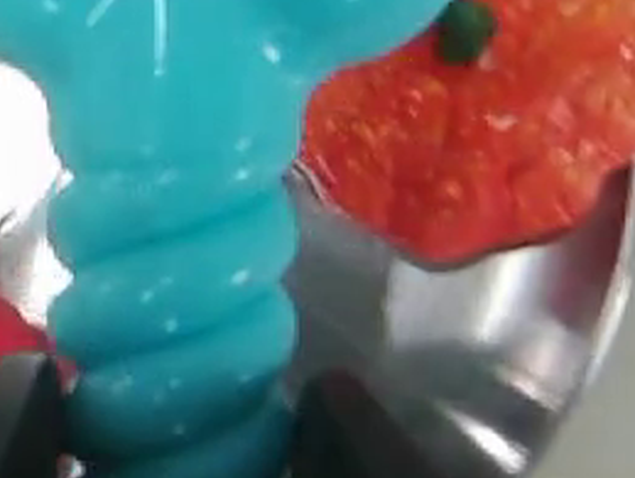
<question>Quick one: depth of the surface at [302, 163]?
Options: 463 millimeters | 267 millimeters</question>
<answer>267 millimeters</answer>
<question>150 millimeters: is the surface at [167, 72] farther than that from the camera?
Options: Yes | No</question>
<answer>No</answer>
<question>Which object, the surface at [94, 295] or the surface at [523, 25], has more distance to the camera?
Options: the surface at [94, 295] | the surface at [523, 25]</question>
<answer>the surface at [523, 25]</answer>
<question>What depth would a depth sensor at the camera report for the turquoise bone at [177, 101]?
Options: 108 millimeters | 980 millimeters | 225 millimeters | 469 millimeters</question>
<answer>108 millimeters</answer>
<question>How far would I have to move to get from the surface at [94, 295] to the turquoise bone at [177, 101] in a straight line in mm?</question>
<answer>20 millimeters</answer>
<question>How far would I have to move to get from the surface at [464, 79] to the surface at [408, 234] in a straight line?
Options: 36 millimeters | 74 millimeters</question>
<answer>36 millimeters</answer>
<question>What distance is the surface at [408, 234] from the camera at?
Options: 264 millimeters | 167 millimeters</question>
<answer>264 millimeters</answer>
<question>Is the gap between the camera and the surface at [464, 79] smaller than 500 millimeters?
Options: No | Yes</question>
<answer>Yes</answer>
